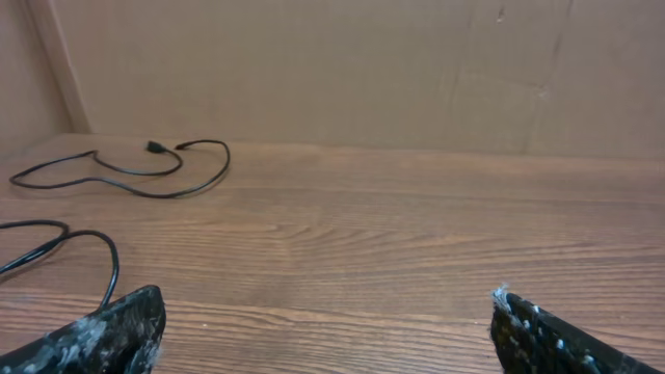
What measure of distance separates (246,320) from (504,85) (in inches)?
20.94

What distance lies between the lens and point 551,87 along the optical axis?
0.56 metres

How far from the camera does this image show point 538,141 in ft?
1.98

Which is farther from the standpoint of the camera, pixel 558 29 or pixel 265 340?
pixel 558 29

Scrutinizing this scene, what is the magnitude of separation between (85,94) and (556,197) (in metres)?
0.80

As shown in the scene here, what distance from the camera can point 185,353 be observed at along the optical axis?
260mm

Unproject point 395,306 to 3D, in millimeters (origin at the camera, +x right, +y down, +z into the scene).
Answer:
(56, 108, 305)

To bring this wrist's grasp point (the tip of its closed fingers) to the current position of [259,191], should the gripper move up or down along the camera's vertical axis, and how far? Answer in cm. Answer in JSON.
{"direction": "up", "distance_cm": 2.9}

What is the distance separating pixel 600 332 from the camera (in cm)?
28.4

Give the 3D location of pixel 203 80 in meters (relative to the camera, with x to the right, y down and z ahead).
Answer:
(-0.227, -0.187, 0.584)

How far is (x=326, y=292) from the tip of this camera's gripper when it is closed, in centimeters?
23.2

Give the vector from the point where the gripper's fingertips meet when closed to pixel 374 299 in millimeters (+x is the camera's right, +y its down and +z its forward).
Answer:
(39, 70, 217)

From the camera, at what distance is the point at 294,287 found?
1.058 ft

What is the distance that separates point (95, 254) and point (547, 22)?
68.1 centimetres

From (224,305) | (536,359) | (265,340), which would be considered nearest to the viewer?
(536,359)

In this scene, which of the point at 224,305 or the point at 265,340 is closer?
the point at 265,340

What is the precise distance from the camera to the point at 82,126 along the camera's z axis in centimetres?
64.6

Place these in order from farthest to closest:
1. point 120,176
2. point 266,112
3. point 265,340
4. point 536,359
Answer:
point 266,112 > point 120,176 > point 265,340 > point 536,359

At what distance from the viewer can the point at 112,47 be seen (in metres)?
0.57

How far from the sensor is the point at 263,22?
533 millimetres

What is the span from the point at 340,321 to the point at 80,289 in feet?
0.80

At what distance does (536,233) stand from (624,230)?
0.12 metres

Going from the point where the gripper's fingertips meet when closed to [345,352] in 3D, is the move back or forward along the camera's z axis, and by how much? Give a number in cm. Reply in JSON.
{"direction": "forward", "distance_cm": 16.9}

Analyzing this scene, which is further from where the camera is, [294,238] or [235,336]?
[294,238]

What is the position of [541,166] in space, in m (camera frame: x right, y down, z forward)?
(0.349, -0.036, 0.561)

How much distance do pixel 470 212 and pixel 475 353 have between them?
0.21 metres

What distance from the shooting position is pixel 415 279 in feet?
1.09
